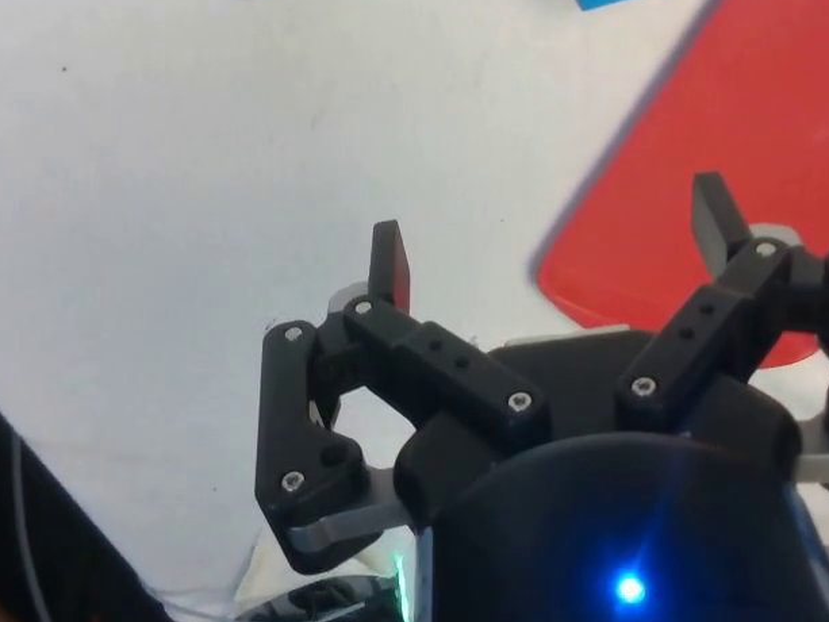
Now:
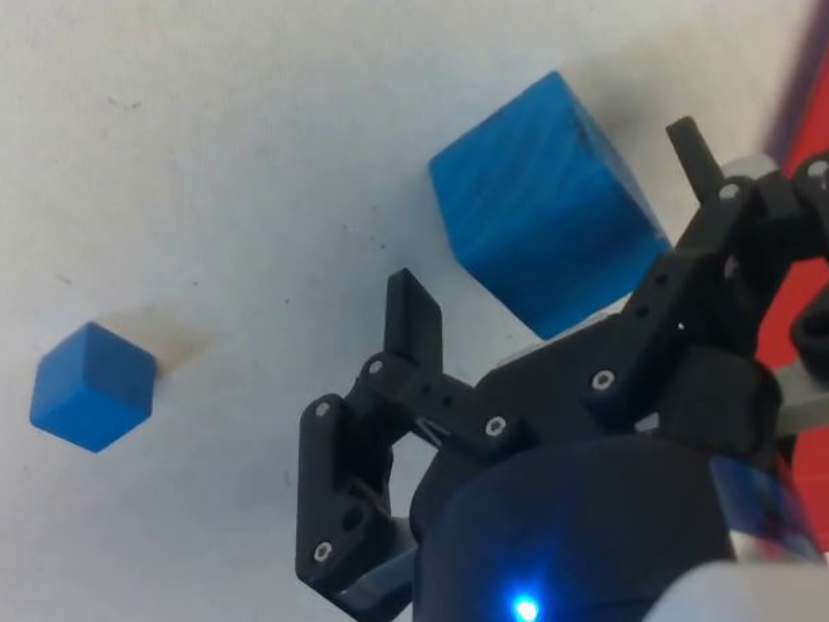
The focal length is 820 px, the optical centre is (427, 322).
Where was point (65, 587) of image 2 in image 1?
[85, 161]
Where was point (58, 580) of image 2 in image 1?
[85, 151]
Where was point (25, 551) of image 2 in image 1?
[81, 103]
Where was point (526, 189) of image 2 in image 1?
out of view
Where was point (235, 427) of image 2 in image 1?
[308, 51]
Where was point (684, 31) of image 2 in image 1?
out of view
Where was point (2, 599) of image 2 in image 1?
[25, 151]
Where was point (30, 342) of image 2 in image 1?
out of view
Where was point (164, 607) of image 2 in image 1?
[146, 224]
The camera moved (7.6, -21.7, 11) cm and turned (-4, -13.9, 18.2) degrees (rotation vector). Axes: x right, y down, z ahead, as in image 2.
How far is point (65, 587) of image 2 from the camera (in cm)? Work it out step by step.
Match in image 1: (85, 161)
Lens distortion: small
Corrected for the turn = (85, 161) rotated by (4, 13.9, -18.2) degrees = (257, 194)
Disparity in y = 194 - 587 = -393 px
Pixels from centre = 194 - 322 = -128 px
Depth = (focal length · move down - pixels from centre · move ahead) / disparity = (820 · (-21.7) - (-128) · 11) / (-393) = (-17794 - (-1408)) / (-393) = -16386 / (-393) = 41.7 cm
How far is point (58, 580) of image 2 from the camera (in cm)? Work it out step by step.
Match in image 1: (85, 151)
Lens distortion: small
Corrected for the turn = (85, 151) rotated by (4, 13.9, -18.2) degrees = (254, 185)
Disparity in y = 185 - 580 = -395 px
Pixels from centre = 185 - 322 = -137 px
Depth = (focal length · move down - pixels from centre · move ahead) / disparity = (820 · (-21.7) - (-137) · 11) / (-395) = (-17794 - (-1507)) / (-395) = -16287 / (-395) = 41.2 cm
